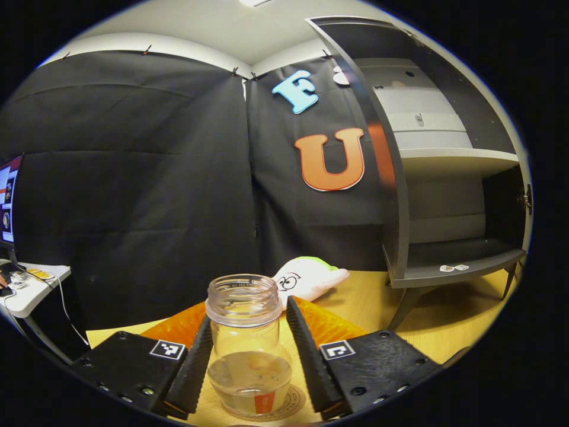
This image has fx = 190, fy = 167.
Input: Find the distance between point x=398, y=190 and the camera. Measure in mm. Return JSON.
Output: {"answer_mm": 241}
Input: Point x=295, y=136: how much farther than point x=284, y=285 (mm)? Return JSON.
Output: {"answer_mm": 461}
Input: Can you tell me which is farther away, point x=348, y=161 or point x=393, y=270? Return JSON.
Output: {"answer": "point x=348, y=161"}
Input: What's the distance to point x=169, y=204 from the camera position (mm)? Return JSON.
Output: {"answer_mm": 693}
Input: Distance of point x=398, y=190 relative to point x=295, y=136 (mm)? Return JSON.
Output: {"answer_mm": 767}
